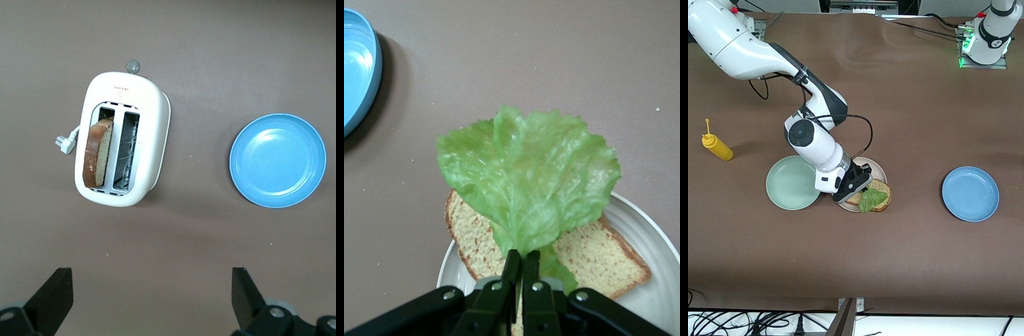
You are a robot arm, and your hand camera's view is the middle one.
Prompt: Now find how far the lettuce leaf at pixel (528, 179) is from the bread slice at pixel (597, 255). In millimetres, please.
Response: roughly 84 mm

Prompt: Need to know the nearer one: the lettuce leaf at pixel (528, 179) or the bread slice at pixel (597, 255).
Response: the lettuce leaf

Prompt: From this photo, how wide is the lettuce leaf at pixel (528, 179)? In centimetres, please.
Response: roughly 8.1 cm

